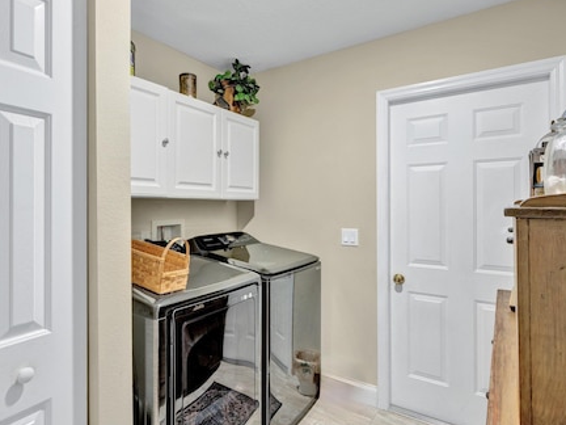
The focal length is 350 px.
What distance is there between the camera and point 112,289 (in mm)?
1102

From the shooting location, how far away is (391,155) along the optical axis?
238 cm

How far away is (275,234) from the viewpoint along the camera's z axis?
2.79 metres

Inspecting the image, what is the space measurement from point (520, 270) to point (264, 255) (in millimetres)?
1691

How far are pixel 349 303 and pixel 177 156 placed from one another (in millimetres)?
1531

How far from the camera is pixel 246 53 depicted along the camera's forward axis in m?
2.47

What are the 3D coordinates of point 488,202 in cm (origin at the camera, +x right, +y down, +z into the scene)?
(116, -6, 213)

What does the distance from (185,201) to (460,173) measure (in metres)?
1.78

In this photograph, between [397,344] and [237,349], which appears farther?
[397,344]

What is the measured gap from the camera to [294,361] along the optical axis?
7.24 ft

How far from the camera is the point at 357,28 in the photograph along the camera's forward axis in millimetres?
2186

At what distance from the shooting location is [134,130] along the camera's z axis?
5.72 feet

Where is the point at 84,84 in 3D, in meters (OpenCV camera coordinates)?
(-0.62, -0.40, 1.03)

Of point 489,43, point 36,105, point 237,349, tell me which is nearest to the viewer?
point 36,105

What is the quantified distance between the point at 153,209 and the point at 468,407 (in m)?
2.26

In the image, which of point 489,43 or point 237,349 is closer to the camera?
point 237,349

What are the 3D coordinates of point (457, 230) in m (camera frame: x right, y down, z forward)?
(1.03, 0.10, 2.22)

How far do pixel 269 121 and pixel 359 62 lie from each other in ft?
2.60

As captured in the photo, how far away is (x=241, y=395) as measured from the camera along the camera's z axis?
1785 millimetres

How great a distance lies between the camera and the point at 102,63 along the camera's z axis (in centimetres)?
105

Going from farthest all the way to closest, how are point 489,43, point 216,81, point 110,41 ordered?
1. point 216,81
2. point 489,43
3. point 110,41

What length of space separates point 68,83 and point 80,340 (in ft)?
2.59
